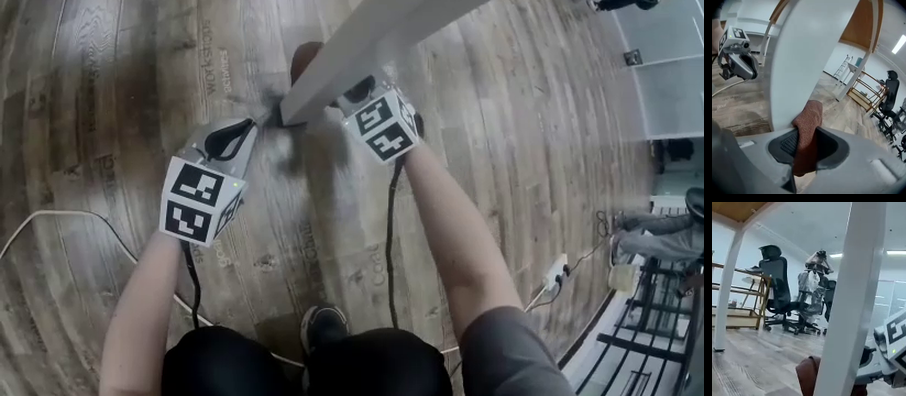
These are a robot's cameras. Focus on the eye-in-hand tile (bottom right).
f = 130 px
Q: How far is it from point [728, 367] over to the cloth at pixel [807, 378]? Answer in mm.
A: 420 millimeters
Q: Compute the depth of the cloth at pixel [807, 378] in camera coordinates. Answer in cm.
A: 21.9 centimeters
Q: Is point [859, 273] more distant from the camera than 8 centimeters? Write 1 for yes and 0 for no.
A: 1
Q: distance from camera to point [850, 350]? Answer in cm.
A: 16.6 centimeters
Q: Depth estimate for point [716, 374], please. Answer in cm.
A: 37.3 centimeters
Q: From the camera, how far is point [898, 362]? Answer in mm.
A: 150 millimeters
